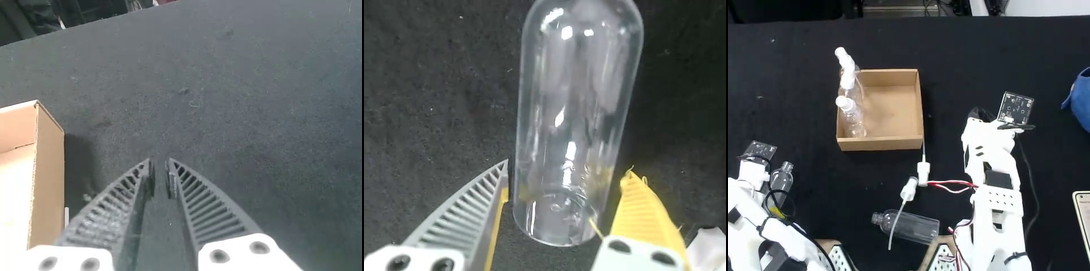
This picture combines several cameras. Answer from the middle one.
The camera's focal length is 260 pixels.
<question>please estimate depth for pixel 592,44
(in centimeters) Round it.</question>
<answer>Roughly 9 centimeters.</answer>
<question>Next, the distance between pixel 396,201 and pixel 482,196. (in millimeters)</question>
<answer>Just about 103 millimeters.</answer>
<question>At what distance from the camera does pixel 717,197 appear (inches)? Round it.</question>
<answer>5 inches or so.</answer>
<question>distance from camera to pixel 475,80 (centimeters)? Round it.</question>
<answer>13 centimeters.</answer>
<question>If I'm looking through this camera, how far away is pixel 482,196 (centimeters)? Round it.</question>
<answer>10 centimeters, roughly.</answer>
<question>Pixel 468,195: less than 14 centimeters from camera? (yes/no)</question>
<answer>Yes.</answer>
